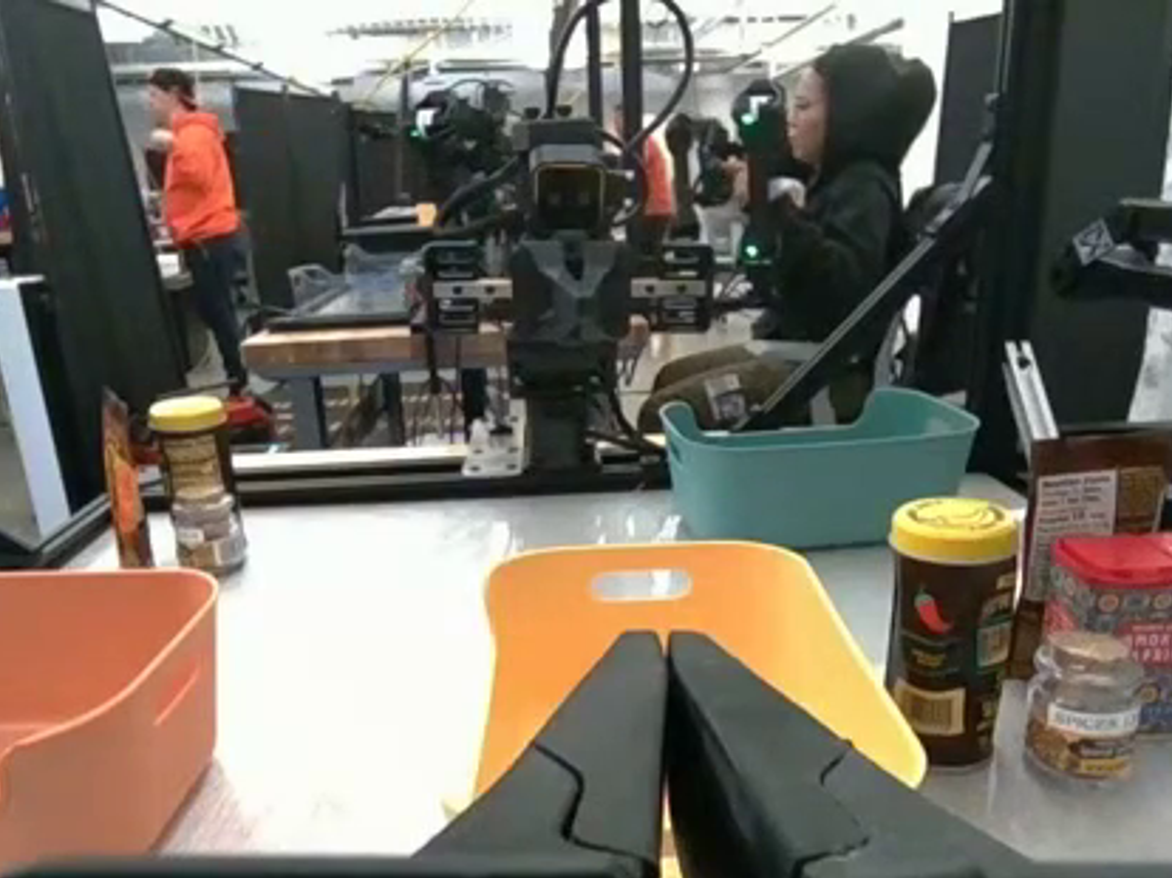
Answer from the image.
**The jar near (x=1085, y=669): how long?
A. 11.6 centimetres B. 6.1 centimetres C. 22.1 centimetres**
B.

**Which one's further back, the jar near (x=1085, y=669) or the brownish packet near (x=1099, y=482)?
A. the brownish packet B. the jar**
A.

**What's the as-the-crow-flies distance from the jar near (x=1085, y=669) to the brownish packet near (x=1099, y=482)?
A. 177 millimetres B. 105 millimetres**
B.

